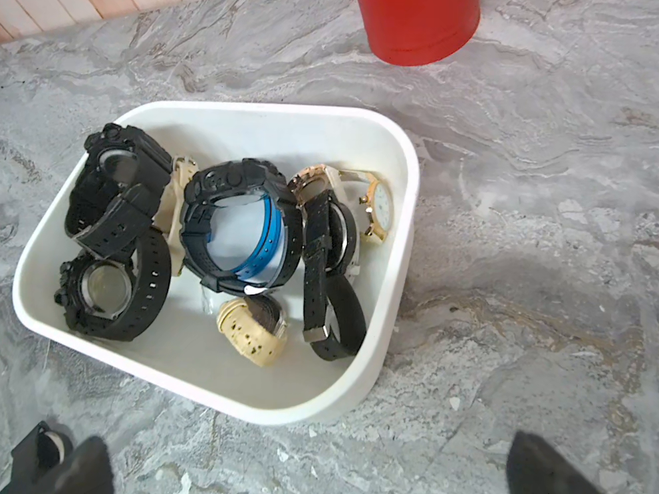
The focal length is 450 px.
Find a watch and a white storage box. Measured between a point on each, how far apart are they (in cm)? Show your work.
Watch: pixel (126, 173), depth ~ 30.3 cm
White storage box: pixel (352, 145), depth ~ 28.0 cm
Offset in the image plane ~ 15.2 cm
Depth offset = 30.3 - 28.0 = 2.3 cm
Total distance = sqrt(offset in the image plane**2 + depth offset**2) = sqrt(15.2**2 + 2.3**2) = 15.4 cm
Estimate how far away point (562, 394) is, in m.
0.22
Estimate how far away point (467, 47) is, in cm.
35.1
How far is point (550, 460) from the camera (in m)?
0.08
